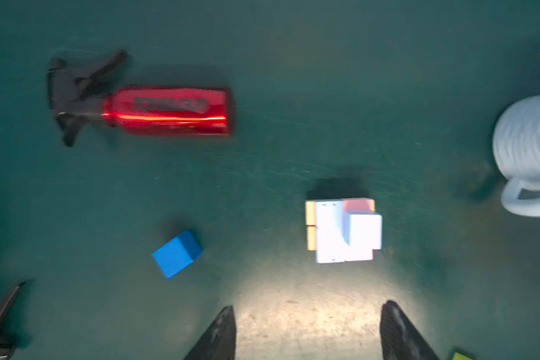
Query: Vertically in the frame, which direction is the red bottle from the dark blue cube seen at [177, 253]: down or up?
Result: Up.
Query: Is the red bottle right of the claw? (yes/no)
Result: No.
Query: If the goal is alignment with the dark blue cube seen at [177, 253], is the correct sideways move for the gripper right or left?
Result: Left.
